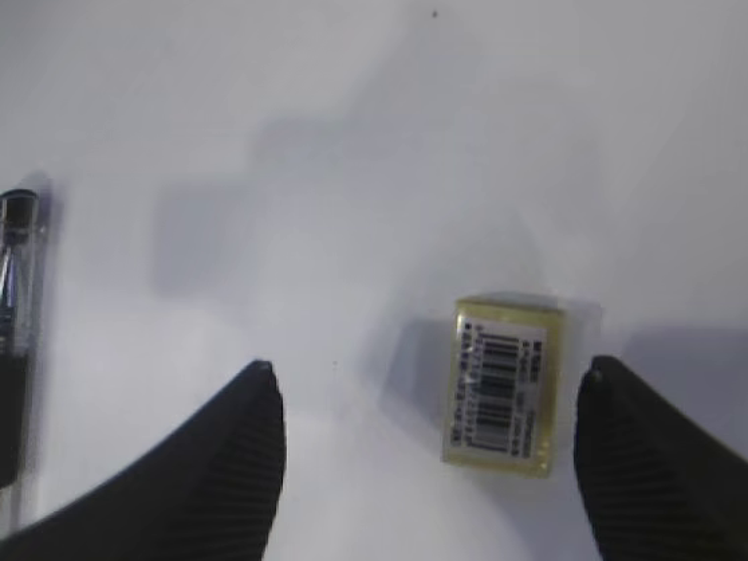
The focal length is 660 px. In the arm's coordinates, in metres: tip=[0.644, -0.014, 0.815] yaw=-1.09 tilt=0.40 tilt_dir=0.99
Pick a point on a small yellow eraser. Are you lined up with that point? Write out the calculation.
Small yellow eraser: pixel (502, 377)
Spot straight below the gripper: (441, 350)
Offset right in the picture ≈ 0.014 m
Offset up in the picture ≈ -0.001 m
Picture right, in the arm's axes = (cos(yaw), sin(yaw)) = (cos(-1.09), sin(-1.09)) = (0.462, -0.887)
Picture up, in the arm's axes = (-sin(yaw), cos(yaw)) = (0.887, 0.462)
Move = offset right × picture right + offset up × picture up = 0.014 × (0.462, -0.887) + (-0.001) × (0.887, 0.462) = (0.006, -0.013) m
New position = tip + move = (0.644, -0.014) + (0.006, -0.013) = (0.650, -0.027) m
Length of the move = √(0.006² + (-0.013)²) = 0.014 m
Lined up (within 0.02 m)? 0.014 < 0.02, so yes
